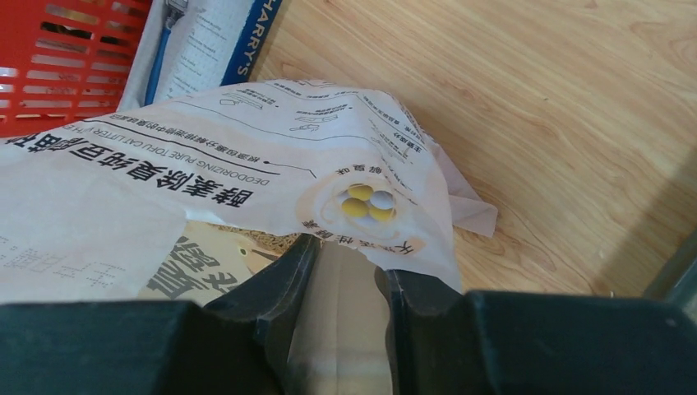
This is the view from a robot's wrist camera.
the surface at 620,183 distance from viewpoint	24.2 cm.
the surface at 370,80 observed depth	29.9 cm.
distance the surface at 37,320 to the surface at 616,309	5.5 cm.
